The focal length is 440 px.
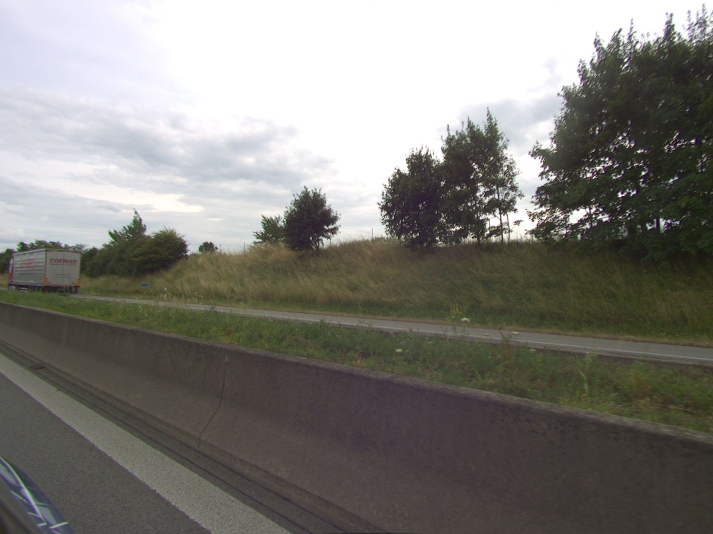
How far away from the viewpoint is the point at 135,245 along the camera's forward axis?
56.2 m

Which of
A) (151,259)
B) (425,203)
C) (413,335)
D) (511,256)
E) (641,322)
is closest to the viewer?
(413,335)

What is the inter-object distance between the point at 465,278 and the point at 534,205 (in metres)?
5.40

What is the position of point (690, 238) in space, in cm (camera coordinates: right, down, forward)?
(1278, -105, 1646)

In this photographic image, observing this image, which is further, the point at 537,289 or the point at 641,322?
the point at 537,289

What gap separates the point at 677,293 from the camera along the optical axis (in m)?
16.5

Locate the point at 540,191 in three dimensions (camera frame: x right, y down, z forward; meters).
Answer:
(10.41, -4.17, 24.73)

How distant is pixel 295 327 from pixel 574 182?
1547cm

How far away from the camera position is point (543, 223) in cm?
2120

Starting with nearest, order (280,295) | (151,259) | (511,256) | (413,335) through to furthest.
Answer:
(413,335), (511,256), (280,295), (151,259)

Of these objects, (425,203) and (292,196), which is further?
(292,196)

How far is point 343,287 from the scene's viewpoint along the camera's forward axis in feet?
93.4

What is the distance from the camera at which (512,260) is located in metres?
23.7

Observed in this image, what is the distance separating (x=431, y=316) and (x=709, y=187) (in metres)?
12.0

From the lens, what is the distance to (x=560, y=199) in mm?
20398

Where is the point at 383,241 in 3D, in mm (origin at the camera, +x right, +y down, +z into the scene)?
(2014, -1877, 33203)

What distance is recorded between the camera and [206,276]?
1743 inches

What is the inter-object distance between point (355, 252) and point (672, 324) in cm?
2211

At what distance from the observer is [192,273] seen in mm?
48172

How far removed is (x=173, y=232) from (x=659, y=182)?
53740mm

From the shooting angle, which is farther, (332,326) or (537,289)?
(537,289)

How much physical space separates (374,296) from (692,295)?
15.0 meters

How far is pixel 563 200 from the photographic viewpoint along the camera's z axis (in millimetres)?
20253
